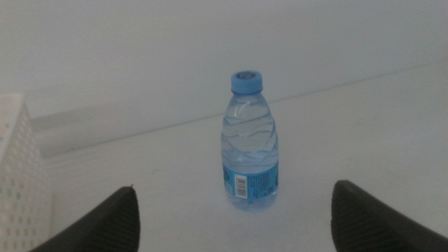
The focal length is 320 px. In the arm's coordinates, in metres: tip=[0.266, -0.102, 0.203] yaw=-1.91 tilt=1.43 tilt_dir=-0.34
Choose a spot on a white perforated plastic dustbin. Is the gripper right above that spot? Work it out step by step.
White perforated plastic dustbin: pixel (25, 193)
Where the gripper would land: below the picture
Error right in the picture ≈ -0.206 m
Error up in the picture ≈ 0.153 m
Picture right, in the arm's axes = (cos(yaw), sin(yaw)) = (cos(-1.91), sin(-1.91)) = (-0.333, -0.943)
Picture up, in the arm's axes = (-sin(yaw), cos(yaw)) = (0.943, -0.333)
Move = error right * picture right + error up * picture up = -0.206 * (-0.333, -0.943) + 0.153 * (0.943, -0.333) = (0.213, 0.143) m
New position = tip + move = (0.266, -0.102) + (0.213, 0.143) = (0.479, 0.041) m
Length of the move = sqrt(0.213^2 + 0.143^2) = 0.257 m
Lined up (within 0.02 m)? 0.257 >= 0.02, so no
